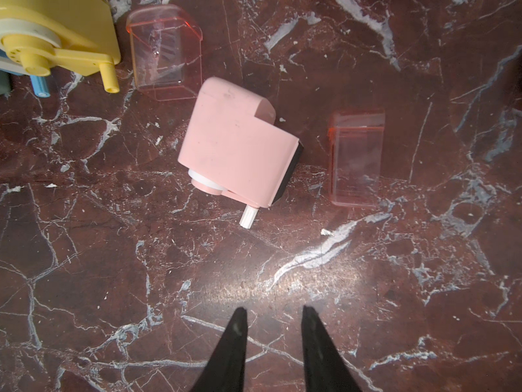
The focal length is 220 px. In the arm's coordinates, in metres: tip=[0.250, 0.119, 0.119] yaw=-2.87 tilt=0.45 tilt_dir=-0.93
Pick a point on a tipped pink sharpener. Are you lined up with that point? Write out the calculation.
Tipped pink sharpener: at (239, 142)
Going straight down, the gripper lands at: (295, 247)
Gap right in the picture ≈ -0.033 m
Gap up in the picture ≈ 0.079 m
Picture right, in the arm's axes = (cos(yaw), sin(yaw)) = (cos(-2.87), sin(-2.87)) = (-0.963, -0.268)
Picture up, in the arm's axes = (-sin(yaw), cos(yaw)) = (0.268, -0.963)
Move = gap right * picture right + gap up * picture up = -0.033 * (-0.963, -0.268) + 0.079 * (0.268, -0.963) = (0.053, -0.067) m
Target = tip + move = (0.250, 0.119) + (0.053, -0.067) = (0.303, 0.052) m
Length of the move = sqrt(0.053^2 + (-0.067)^2) = 0.085 m
Lined up (within 0.02 m)? 0.085 >= 0.02, so no
